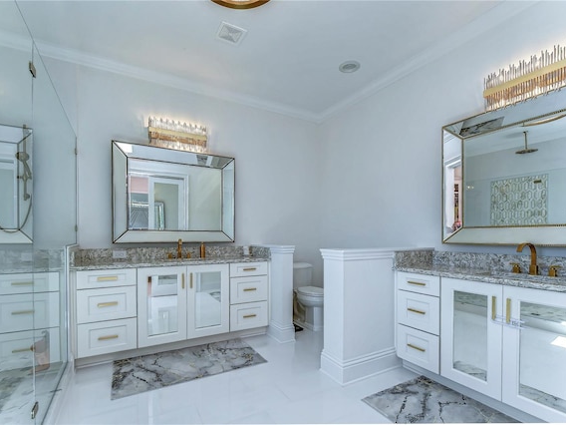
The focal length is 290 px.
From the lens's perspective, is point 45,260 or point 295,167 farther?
point 295,167

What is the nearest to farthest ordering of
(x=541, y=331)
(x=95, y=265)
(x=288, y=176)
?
1. (x=541, y=331)
2. (x=95, y=265)
3. (x=288, y=176)

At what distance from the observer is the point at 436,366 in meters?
2.07

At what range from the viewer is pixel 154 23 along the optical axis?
2.43m

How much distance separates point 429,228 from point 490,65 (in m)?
1.41

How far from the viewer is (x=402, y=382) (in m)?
2.18

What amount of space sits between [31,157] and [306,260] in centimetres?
327

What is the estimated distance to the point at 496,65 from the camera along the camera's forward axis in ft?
7.53

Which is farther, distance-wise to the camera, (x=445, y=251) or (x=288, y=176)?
(x=288, y=176)

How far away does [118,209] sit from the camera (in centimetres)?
294

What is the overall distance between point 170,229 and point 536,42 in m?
3.50

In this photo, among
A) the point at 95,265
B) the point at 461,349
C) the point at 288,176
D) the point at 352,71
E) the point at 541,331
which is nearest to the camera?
the point at 541,331

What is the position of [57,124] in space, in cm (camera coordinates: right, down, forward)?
(-163, -64, 212)

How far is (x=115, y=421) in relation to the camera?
174cm

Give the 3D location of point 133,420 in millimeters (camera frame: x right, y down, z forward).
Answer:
(-896, 1242, 1752)

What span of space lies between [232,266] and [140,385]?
125cm

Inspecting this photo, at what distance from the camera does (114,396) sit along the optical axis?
200cm

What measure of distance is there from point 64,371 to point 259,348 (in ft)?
5.09

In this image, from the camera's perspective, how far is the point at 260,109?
389 centimetres

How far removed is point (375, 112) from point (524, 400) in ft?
9.29

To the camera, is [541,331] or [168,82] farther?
[168,82]

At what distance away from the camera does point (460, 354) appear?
1956mm

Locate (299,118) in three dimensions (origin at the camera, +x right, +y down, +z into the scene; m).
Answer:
(0.24, -1.35, 4.21)
